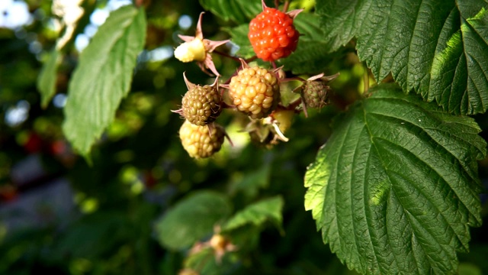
I need to know which is nearer the camera, the unripe green raspberry @ (255,92) or the green leaf @ (104,77).
the unripe green raspberry
how about the raspberry @ (273,34), is it farther than 25 in from the camera
nope
distance camera the point at (439,13)
A rough figure will do.
11 in
